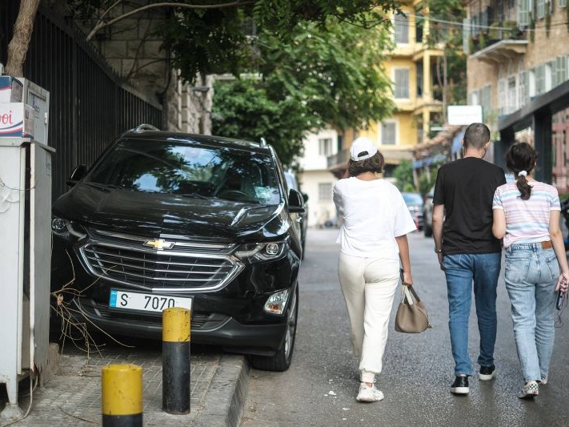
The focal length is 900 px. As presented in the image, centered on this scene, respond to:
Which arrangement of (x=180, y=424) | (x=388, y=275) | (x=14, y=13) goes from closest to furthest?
(x=180, y=424) → (x=388, y=275) → (x=14, y=13)

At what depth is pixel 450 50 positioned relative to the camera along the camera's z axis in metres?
53.7

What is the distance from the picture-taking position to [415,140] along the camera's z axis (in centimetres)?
6649

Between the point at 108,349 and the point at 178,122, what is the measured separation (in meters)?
12.1

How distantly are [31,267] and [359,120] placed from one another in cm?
2483

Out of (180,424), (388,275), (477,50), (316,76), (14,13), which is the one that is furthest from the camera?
(477,50)

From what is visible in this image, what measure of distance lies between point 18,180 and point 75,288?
5.55 ft

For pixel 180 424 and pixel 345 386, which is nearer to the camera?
pixel 180 424

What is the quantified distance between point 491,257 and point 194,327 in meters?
2.21

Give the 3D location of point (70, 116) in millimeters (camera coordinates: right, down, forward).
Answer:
(-2184, -986, 9213)

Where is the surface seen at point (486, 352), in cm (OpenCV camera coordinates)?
(154, 105, 685)

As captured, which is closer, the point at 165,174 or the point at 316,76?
the point at 165,174

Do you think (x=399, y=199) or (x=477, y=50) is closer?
(x=399, y=199)

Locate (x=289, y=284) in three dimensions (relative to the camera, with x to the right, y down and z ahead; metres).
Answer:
(0.04, 0.53, 6.77)

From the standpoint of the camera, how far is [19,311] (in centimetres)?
496

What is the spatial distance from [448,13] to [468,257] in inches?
599

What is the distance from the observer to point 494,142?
3495 centimetres

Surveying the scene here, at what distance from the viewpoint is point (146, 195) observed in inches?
288

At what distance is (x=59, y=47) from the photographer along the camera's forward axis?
887 cm

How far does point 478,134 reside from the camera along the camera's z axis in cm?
661

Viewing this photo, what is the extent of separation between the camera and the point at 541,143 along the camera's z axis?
27.9 m

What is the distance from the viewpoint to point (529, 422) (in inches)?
222

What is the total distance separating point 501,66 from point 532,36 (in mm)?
4948
